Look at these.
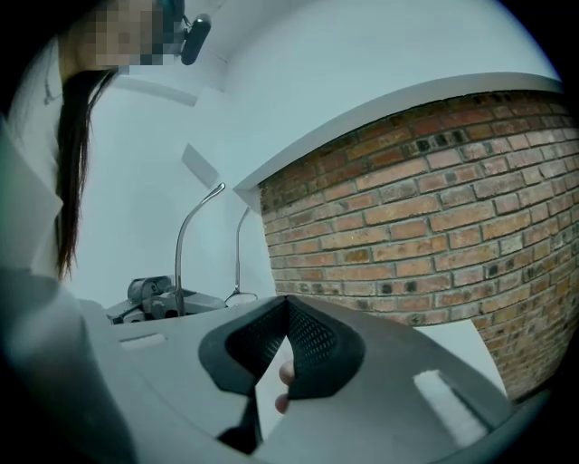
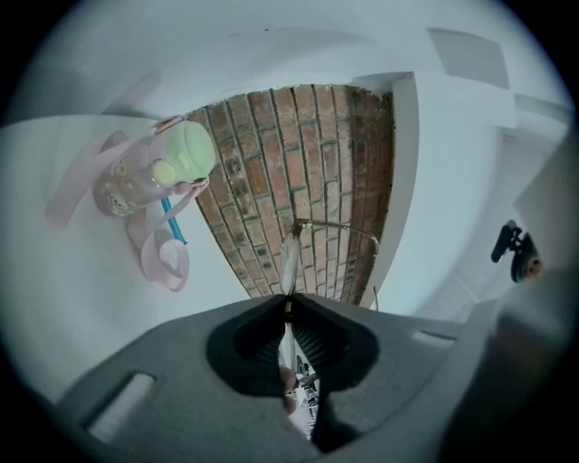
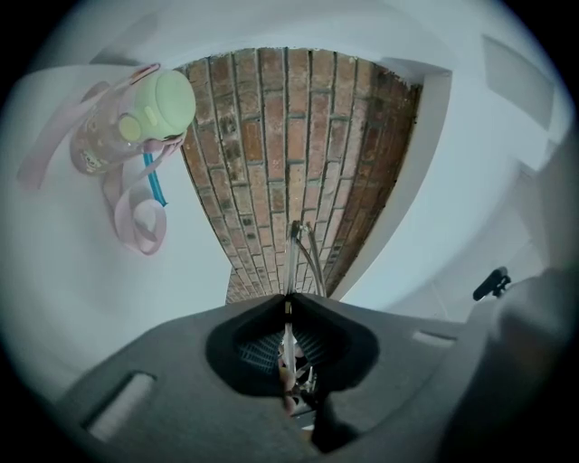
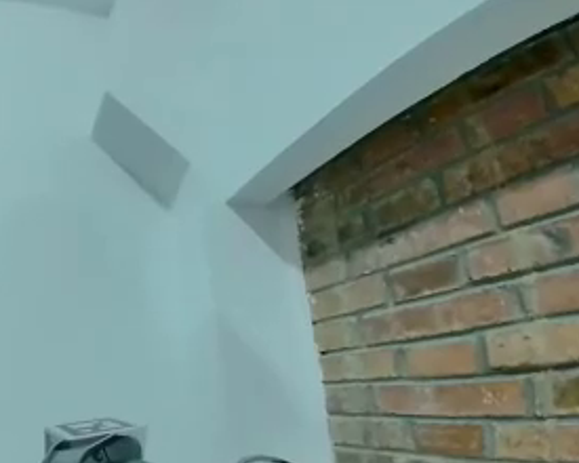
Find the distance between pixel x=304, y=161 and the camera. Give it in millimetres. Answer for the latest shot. 562 mm
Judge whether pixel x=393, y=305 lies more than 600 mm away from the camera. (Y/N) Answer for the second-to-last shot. Y
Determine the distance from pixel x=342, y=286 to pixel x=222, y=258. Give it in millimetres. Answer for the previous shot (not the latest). 881 mm
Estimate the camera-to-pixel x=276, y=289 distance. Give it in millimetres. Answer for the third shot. 1000 mm
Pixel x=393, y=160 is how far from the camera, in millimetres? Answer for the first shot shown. 371 mm
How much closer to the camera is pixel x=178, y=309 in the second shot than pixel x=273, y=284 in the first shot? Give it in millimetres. 465 mm
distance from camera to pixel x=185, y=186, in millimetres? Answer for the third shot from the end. 125 mm
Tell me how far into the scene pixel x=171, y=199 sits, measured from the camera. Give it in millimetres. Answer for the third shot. 283 mm
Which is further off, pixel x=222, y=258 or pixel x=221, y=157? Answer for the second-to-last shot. Pixel x=222, y=258
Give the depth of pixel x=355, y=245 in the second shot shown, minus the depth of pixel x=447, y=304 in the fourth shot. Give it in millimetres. 207 mm
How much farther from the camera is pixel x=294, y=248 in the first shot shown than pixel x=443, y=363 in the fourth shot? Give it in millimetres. 193 mm
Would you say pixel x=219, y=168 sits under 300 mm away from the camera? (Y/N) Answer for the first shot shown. N
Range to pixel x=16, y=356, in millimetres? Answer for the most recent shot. 340 mm
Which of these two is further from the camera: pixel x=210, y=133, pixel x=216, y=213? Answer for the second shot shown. Pixel x=216, y=213
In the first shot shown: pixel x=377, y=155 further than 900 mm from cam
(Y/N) N
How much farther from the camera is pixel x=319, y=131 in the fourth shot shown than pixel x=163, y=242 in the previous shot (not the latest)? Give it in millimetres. 233 mm
